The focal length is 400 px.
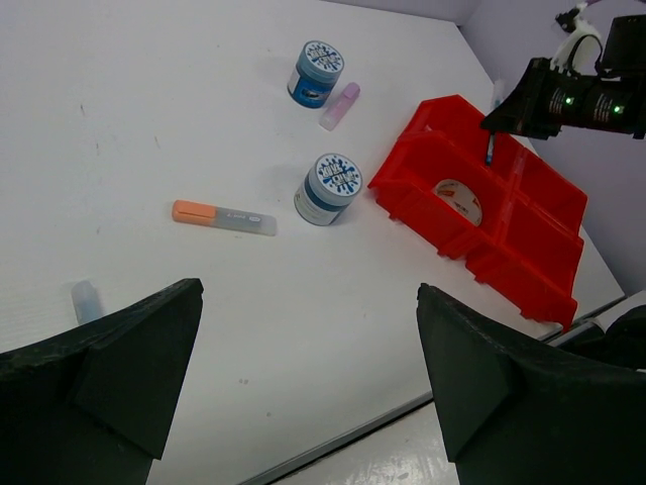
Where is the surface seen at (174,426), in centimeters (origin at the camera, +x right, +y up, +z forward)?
(-13.3, -16.2, 35.2)

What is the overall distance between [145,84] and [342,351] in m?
0.411

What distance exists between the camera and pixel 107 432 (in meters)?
0.086

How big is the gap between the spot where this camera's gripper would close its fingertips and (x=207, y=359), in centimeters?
27.8

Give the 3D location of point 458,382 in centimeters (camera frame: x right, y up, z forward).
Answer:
(3.5, -3.5, 10.2)

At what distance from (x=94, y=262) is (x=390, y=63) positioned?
24.17 inches

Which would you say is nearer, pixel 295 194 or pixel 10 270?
pixel 10 270

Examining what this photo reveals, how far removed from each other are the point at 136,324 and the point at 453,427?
0.087 m

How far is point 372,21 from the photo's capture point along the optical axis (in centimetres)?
78.2

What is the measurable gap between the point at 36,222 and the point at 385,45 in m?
0.659

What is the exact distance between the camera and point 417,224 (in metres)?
0.559

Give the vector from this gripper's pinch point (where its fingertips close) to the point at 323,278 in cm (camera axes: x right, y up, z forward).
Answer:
(0.7, -2.2, 33.1)

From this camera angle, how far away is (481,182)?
57.9cm

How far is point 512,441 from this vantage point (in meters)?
0.073

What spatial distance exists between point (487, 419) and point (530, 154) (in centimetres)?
66.5

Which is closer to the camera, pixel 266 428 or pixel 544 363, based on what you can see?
pixel 544 363

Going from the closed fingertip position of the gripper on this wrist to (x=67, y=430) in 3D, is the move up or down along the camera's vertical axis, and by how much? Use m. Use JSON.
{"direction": "down", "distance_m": 0.018}

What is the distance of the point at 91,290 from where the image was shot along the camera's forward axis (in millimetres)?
363

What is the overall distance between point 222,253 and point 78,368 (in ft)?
1.221

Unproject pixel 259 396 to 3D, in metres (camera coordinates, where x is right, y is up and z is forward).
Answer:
(-0.063, -0.149, 0.392)

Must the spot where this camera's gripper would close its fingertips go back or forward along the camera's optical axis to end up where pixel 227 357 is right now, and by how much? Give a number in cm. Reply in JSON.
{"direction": "forward", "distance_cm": 24.7}

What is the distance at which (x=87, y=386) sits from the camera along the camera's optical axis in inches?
3.11

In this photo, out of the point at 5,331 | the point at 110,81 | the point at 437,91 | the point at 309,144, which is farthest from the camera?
the point at 437,91

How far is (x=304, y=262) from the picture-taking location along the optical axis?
1.574 feet

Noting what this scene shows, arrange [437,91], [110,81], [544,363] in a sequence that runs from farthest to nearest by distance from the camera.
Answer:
[437,91], [110,81], [544,363]

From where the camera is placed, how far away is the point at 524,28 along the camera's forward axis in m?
0.832

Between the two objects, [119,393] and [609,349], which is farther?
[609,349]
